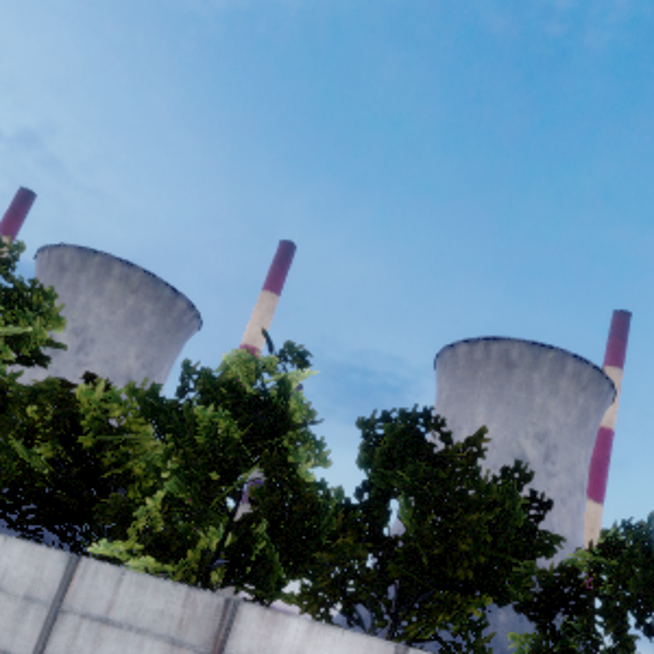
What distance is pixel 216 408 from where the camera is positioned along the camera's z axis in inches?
682

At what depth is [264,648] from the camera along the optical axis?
1151cm

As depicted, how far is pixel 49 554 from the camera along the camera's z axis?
41.6 feet

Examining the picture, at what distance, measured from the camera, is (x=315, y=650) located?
1138 centimetres

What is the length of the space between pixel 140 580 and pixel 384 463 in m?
6.95

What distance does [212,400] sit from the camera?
1728cm

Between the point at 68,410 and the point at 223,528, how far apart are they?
481 centimetres

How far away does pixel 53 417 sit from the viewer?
60.4ft

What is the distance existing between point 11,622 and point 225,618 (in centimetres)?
383

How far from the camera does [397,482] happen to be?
1585 cm

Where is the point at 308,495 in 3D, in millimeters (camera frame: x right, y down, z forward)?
(-359, 3864, 15209)

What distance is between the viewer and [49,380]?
17.0 meters

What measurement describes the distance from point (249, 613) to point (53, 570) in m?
3.67

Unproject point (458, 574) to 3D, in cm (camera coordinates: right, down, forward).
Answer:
(281, 531, 1399)

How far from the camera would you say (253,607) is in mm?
11869

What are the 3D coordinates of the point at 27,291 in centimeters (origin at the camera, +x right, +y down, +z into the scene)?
(-832, -78, 2073)
